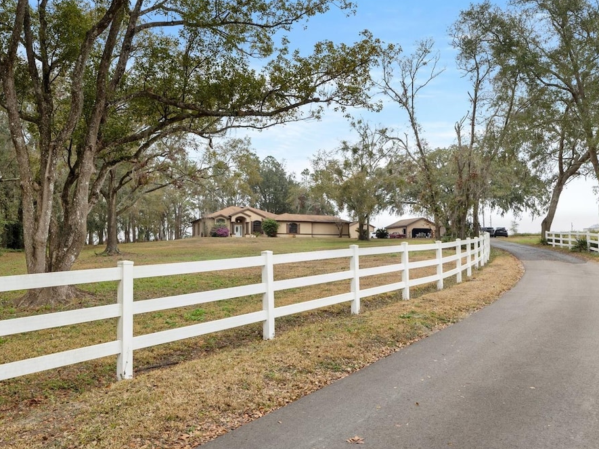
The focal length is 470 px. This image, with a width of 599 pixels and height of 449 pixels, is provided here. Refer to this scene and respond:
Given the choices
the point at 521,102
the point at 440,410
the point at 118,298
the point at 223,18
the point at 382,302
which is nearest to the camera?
the point at 440,410

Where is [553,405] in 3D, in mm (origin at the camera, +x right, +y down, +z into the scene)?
(2264, 1614, 4092)

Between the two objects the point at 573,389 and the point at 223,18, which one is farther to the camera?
the point at 223,18

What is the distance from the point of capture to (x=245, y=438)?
358cm

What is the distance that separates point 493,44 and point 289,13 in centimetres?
1906

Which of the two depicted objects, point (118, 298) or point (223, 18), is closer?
point (118, 298)

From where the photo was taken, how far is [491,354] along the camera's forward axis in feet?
18.7

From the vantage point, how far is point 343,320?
7.59m

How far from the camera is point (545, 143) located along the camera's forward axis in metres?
29.2

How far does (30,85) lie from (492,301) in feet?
42.1

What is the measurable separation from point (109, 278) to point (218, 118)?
9985 mm

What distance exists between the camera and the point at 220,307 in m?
10.1

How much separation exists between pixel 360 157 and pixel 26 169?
121ft

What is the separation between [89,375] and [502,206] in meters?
64.3

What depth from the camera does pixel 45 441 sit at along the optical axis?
138 inches

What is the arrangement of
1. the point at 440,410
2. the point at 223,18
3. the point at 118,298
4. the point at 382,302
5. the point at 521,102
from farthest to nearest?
the point at 521,102 → the point at 223,18 → the point at 382,302 → the point at 118,298 → the point at 440,410

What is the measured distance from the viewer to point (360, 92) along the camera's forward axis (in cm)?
1206

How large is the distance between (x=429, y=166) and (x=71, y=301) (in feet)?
82.4

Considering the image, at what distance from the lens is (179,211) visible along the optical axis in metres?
69.4

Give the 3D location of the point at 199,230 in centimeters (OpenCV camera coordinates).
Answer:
(-1340, 86, 6286)

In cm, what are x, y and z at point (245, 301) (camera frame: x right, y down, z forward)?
(-125, 178, 1086)

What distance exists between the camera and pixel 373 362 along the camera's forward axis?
550cm

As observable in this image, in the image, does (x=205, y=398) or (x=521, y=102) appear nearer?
(x=205, y=398)
